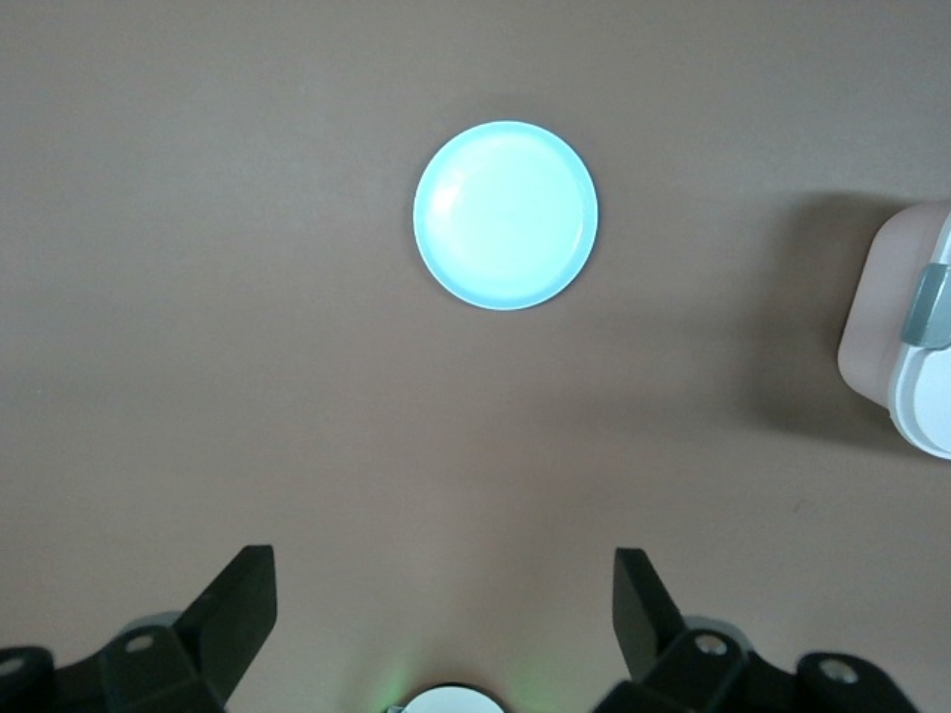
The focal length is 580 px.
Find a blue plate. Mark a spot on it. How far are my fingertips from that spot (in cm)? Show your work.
Where the fingertips would meet: at (444, 580), depth ≈ 16.4 cm
Blue plate: at (507, 201), depth ≈ 58.3 cm
Ahead = object depth − fingertip depth = 58.3 − 16.4 = 41.9 cm
Right of the fingertips ≈ 3.8 cm
Down from the fingertips ≈ -22.6 cm
Distance = √(ahead² + right² + down²) = √(41.9² + 3.8² + (-22.6)²) = 47.8 cm
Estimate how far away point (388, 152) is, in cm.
58.7
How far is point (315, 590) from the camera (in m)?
0.700
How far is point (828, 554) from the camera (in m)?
0.655
